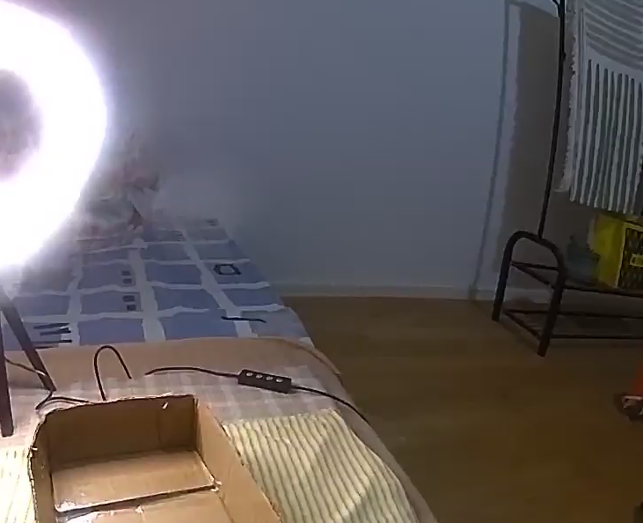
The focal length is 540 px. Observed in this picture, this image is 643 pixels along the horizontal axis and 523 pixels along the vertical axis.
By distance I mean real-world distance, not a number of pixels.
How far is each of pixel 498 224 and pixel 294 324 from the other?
1639mm

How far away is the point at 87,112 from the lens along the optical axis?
519 mm

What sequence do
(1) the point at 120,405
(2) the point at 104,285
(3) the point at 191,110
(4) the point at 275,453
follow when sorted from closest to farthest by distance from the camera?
(1) the point at 120,405
(4) the point at 275,453
(2) the point at 104,285
(3) the point at 191,110

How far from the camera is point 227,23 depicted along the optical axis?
1754 mm

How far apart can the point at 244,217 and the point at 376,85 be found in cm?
71.7

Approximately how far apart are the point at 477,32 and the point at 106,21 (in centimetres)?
141.5

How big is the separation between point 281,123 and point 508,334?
45.02 inches

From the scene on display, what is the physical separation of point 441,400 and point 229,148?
1.095 m

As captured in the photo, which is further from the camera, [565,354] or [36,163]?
[565,354]

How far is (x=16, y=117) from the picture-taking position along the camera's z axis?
48.9 cm

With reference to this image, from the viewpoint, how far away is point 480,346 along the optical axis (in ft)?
6.105

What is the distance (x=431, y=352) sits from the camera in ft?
5.779

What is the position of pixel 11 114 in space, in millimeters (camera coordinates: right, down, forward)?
(-306, -171, 486)

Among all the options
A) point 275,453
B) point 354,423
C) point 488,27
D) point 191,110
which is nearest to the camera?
point 275,453

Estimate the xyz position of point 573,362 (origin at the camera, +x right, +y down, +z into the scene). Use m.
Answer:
(0.954, 0.314, 1.849)

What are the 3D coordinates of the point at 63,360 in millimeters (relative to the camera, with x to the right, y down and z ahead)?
(-365, 134, 699)

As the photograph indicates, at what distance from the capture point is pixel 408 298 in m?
2.276

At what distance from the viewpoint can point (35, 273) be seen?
1.117 metres

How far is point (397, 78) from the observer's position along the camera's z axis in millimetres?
2012

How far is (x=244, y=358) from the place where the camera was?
0.777 metres

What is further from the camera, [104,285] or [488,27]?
[488,27]

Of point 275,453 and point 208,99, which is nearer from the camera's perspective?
point 275,453

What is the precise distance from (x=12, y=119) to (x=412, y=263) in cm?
190.6
